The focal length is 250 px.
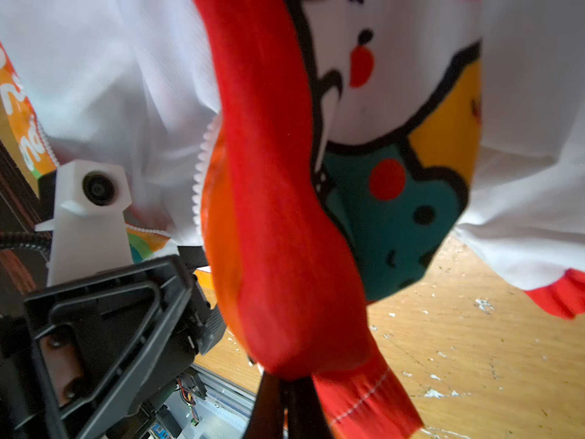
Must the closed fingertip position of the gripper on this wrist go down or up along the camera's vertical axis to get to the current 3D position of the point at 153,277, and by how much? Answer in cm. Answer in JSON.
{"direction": "up", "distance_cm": 2.6}

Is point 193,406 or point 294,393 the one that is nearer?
point 294,393

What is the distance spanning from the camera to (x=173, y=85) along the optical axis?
0.14 m

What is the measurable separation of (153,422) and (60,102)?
23.4 cm

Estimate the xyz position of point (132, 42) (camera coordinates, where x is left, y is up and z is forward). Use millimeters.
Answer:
(92, 96, 137)

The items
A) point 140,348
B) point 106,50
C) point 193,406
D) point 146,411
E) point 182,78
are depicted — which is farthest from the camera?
point 193,406

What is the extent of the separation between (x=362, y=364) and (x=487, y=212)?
0.09 metres

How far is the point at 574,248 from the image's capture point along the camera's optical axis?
0.10 metres

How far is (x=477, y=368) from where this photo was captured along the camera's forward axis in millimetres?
156

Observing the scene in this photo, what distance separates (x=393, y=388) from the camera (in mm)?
70

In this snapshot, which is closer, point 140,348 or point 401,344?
point 140,348

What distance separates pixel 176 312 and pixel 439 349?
6.42 inches

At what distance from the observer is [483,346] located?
148 mm

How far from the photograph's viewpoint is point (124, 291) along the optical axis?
4.18 inches

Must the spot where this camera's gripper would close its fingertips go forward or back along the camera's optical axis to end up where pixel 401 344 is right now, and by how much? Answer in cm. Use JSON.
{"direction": "forward", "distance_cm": 8.4}

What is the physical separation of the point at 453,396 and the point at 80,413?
0.22 metres

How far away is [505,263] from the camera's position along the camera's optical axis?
4.51 inches

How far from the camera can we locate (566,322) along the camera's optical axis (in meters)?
0.12

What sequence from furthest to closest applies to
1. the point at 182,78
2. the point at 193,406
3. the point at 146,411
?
1. the point at 193,406
2. the point at 182,78
3. the point at 146,411

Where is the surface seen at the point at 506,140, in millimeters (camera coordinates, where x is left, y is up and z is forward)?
(-83, 29, 99)

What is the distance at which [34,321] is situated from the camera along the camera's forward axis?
10.8 cm

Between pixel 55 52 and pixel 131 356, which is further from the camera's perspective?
pixel 55 52

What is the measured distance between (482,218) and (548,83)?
2.04 inches

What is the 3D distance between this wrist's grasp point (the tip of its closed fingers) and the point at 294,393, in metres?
0.03

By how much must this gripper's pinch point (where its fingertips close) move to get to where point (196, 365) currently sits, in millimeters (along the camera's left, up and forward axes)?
(171, -201, 350)

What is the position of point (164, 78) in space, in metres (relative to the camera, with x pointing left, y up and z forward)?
(0.075, 0.077, 0.140)

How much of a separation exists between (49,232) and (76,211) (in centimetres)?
4.7
